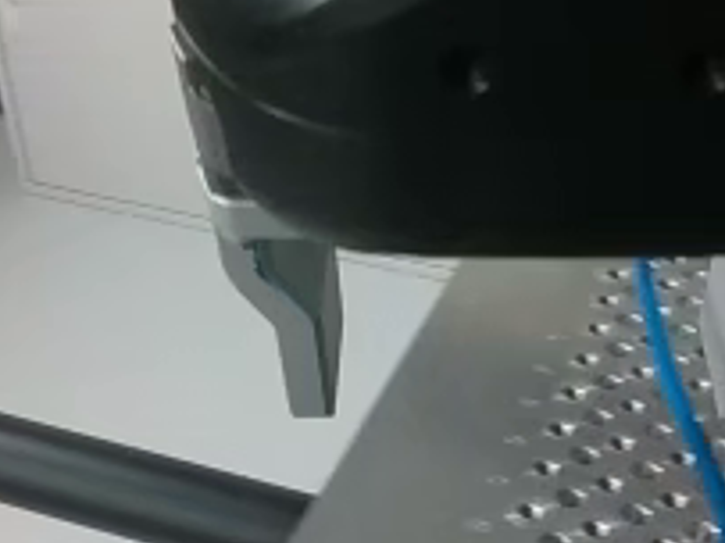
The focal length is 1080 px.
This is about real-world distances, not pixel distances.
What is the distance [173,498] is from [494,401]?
0.11 meters

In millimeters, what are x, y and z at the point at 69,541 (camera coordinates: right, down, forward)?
(-333, 308, 1257)

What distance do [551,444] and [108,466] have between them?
0.15 metres

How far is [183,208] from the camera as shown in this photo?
1.77 metres

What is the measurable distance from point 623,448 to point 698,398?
36 millimetres

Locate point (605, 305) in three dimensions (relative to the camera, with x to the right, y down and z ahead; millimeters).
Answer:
(93, 13, 411)

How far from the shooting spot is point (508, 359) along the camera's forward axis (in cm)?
38.4

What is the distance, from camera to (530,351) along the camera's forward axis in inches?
15.24

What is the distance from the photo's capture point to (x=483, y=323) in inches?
15.84

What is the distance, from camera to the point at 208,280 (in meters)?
1.67

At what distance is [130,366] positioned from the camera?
149.8 centimetres

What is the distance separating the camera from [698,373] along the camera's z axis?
1.232 ft

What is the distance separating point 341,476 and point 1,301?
138.7cm

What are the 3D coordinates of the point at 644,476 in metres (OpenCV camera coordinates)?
(0.090, 0.065, 0.338)

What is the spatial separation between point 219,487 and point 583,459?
0.406 ft

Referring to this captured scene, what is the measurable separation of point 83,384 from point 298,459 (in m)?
0.32

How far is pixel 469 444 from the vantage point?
34.6cm

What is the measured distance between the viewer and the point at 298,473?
4.377ft
